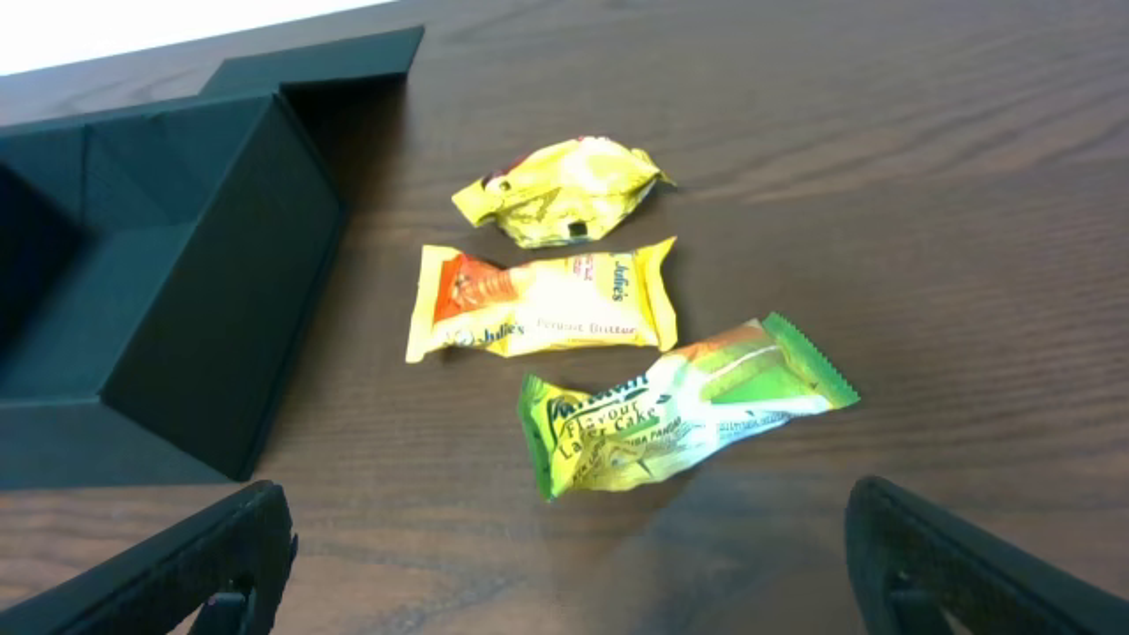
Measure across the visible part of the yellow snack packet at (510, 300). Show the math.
Physical size ≈ 11.3 cm
Edges: (416, 304), (665, 295)
Size in the image = √((665 - 416)² + (304 - 295)²) = 249 px
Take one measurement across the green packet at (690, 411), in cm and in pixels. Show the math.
Physical size ≈ 4.3 cm
Edges: (675, 350), (702, 459)
Size in the image = √((702 - 675)² + (459 - 350)²) = 112 px
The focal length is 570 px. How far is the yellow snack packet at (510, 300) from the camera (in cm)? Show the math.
Depth = focal length · physical size / size in the image = 570 · 11.3 / 249 = 25.9 cm
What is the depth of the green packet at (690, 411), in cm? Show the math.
Depth = focal length · physical size / size in the image = 570 · 4.3 / 112 = 21.9 cm
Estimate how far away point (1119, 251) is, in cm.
24.1
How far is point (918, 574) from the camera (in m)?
0.074
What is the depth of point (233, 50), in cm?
53.5
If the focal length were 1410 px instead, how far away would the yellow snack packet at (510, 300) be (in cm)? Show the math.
Depth = focal length · physical size / size in the image = 1410 · 11.3 / 249 = 64.0 cm
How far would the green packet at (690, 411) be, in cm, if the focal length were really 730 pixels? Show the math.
Depth = focal length · physical size / size in the image = 730 · 4.3 / 112 = 28.0 cm
